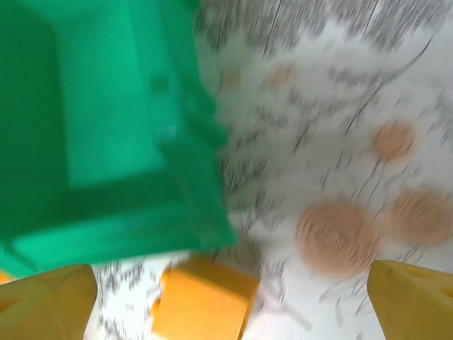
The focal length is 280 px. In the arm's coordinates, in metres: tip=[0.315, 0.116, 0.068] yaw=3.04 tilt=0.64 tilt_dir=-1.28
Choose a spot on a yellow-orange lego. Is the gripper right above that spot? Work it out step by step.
Yellow-orange lego: at (205, 304)
Where the gripper would land: (260, 251)
Offset right in the picture: about -0.021 m
Offset up in the picture: about -0.019 m
Picture right, in the arm's axes = (cos(yaw), sin(yaw)) = (cos(3.04), sin(3.04)) = (-0.995, 0.101)
Picture up, in the arm's axes = (-sin(yaw), cos(yaw)) = (-0.101, -0.995)
Move = offset right * picture right + offset up * picture up = -0.021 * (-0.995, 0.101) + (-0.019) * (-0.101, -0.995) = (0.023, 0.017) m
New position = tip + move = (0.315, 0.116) + (0.023, 0.017) = (0.338, 0.133) m
Distance to move = sqrt(0.023^2 + 0.017^2) = 0.029 m
Lined up (within 0.02 m)? 0.029 >= 0.02, so no
